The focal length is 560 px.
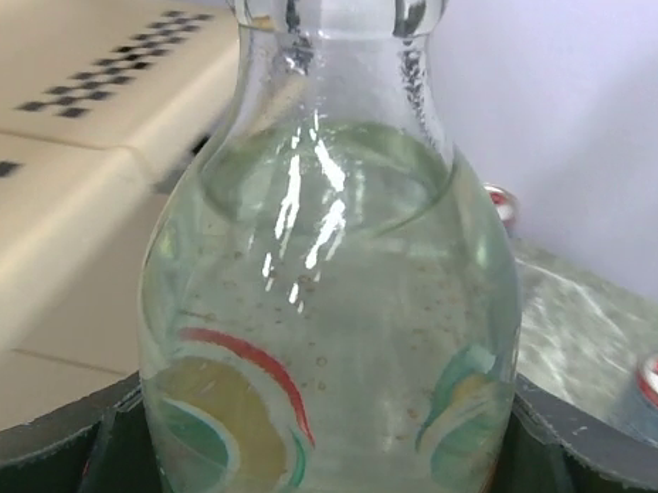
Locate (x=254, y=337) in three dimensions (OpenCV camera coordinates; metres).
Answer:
(-0.010, 0.012, 0.072)

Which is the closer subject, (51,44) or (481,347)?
(481,347)

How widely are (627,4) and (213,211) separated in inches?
20.43

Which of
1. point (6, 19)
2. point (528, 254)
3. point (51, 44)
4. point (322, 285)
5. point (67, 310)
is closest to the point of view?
point (322, 285)

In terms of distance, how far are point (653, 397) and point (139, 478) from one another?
11.38 inches

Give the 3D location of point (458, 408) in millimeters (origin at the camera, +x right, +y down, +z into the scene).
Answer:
(19, 23, 77)

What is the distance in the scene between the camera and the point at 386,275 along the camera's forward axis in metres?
0.073

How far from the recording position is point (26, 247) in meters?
0.225

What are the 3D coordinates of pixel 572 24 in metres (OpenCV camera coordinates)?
(0.224, -0.204, 0.511)

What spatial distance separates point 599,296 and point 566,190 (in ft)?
0.393

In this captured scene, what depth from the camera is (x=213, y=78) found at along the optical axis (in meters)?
0.361

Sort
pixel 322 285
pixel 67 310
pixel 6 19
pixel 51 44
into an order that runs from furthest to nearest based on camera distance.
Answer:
pixel 67 310 → pixel 6 19 → pixel 51 44 → pixel 322 285

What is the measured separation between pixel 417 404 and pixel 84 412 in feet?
0.186

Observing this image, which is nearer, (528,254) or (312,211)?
(312,211)

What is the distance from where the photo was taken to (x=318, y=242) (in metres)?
0.073

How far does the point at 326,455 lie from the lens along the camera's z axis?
2.85 inches

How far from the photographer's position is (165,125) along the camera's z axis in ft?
1.019

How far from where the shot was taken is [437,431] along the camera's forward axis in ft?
0.249

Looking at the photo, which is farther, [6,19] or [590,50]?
[590,50]

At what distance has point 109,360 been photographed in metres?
0.439

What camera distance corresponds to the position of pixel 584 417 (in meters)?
0.089

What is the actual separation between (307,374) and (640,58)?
0.529 meters

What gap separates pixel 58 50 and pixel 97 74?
49mm
